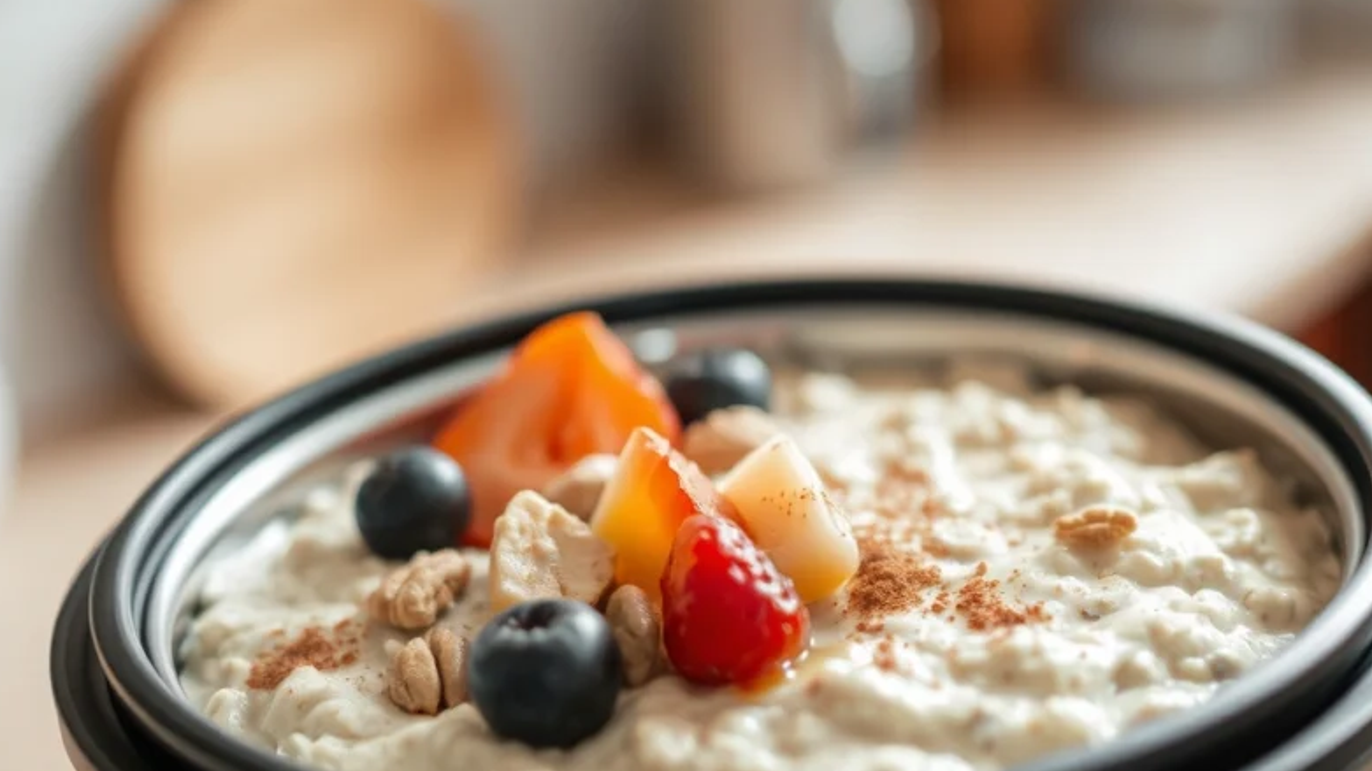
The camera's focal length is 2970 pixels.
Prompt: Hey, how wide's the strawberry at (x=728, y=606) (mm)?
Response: ~17 millimeters.

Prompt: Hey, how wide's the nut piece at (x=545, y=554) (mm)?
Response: ~16 millimeters.

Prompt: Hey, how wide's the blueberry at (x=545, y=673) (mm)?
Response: ~18 millimeters.

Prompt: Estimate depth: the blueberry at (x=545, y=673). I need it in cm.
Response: ~34.9 centimeters.

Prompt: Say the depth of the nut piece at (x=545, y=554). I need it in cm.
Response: ~38.4 centimeters.

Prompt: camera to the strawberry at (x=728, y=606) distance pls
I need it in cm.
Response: ~35.8 centimeters.

